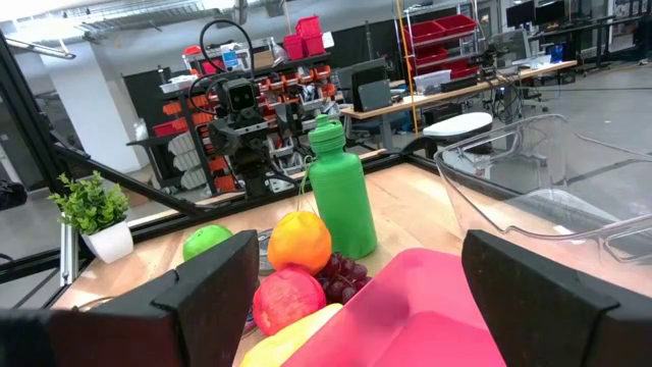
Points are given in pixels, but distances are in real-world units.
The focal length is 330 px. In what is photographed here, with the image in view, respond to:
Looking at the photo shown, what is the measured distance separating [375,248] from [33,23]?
5665mm

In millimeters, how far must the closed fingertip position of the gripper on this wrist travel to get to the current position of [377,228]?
418

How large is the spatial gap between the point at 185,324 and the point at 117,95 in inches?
228.51

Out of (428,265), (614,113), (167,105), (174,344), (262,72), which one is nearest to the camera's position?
(174,344)

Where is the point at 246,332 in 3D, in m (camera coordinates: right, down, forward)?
(-0.090, 0.159, 0.359)

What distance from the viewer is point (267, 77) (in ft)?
7.640

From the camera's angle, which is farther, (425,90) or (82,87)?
(82,87)

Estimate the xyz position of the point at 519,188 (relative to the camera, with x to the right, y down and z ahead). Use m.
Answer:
(0.275, 0.002, 0.474)

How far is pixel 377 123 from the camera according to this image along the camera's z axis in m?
2.894

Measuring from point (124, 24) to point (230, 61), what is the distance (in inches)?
135.53

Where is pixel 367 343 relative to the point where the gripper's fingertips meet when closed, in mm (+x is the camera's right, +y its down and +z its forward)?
(22, 113, 168)

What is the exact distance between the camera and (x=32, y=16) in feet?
13.476

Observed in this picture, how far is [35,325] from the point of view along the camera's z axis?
3.5 centimetres

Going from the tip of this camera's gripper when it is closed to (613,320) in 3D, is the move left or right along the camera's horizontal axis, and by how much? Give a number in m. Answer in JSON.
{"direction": "right", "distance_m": 0.037}

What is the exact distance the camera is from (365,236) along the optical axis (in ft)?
1.441

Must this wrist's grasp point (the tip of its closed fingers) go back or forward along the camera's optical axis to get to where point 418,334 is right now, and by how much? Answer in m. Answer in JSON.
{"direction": "forward", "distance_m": 0.187}

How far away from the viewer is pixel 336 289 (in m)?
0.335

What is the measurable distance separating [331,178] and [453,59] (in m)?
3.597

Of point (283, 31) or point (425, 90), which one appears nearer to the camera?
point (425, 90)

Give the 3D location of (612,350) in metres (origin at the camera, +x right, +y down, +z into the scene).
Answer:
(0.048, 0.028, 0.056)

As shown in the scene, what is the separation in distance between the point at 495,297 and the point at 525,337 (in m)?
0.012

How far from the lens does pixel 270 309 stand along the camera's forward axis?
0.305 meters

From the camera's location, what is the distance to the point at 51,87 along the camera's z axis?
15.062ft

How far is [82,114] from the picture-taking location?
472.4 centimetres

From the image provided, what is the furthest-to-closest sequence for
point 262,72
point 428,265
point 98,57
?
point 98,57
point 262,72
point 428,265

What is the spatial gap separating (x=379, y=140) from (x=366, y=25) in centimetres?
232.8

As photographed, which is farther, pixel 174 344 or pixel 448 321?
pixel 448 321
